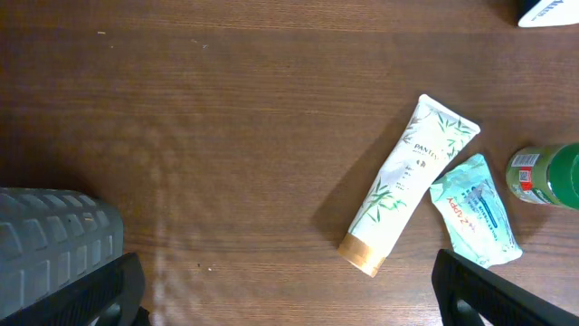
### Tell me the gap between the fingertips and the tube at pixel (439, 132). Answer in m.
Roughly 0.298 m.

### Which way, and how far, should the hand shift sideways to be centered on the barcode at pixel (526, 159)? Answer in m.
Approximately 0.262 m to the right.

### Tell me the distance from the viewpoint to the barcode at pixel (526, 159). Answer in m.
Close to 0.323 m.

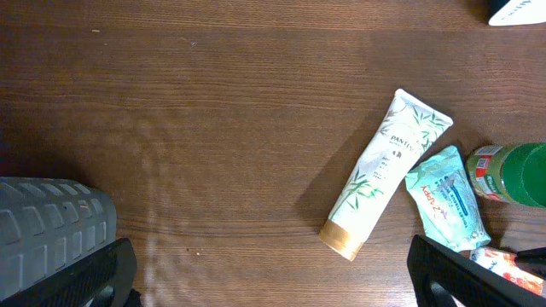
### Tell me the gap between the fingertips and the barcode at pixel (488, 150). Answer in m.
Roughly 0.353 m.

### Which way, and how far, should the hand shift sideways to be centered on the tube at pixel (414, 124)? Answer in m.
Approximately 0.168 m to the right.

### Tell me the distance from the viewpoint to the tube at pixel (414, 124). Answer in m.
Close to 0.331 m.

